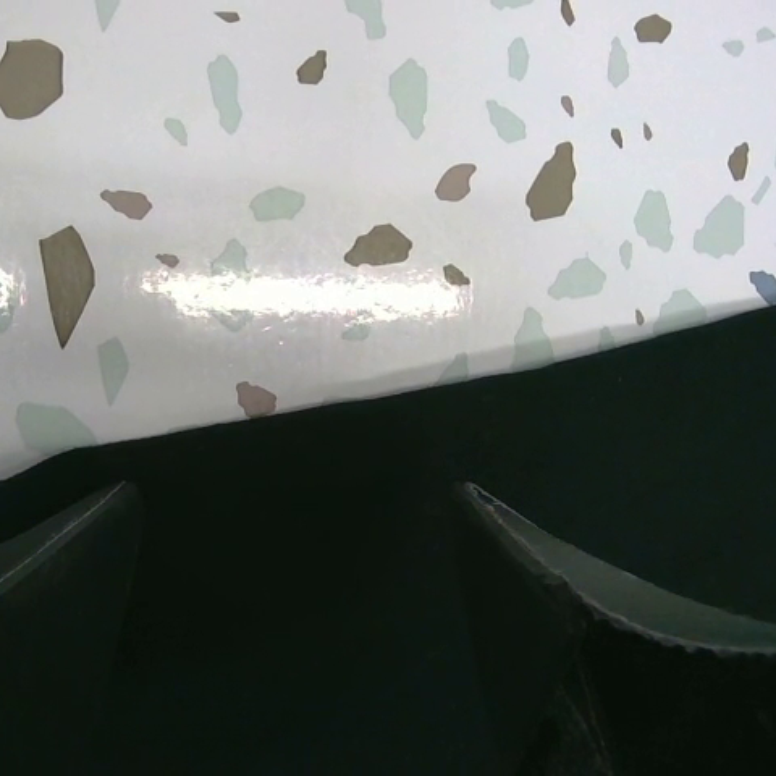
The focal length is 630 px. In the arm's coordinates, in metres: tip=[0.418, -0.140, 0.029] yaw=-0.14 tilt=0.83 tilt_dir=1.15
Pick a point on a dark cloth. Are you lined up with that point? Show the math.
Dark cloth: pixel (641, 406)
Going straight down, the gripper lands at: (278, 485)
Gap right in the image ≈ 0.115 m
Gap up in the image ≈ 0.018 m
Image right, in the arm's axes = (cos(yaw), sin(yaw)) = (cos(-0.14), sin(-0.14)) = (0.990, -0.140)
Image up, in the arm's axes = (-sin(yaw), cos(yaw)) = (0.140, 0.990)
Move = gap right × image right + gap up × image up = 0.115 × (0.990, -0.140) + 0.018 × (0.140, 0.990) = (0.116, 0.002) m
Goal = tip + move = (0.418, -0.140) + (0.116, 0.002) = (0.534, -0.138) m
Length of the move = √(0.116² + 0.002²) = 0.116 m
Lined up (within 0.02 m)? 0.116 ≥ 0.02, so no
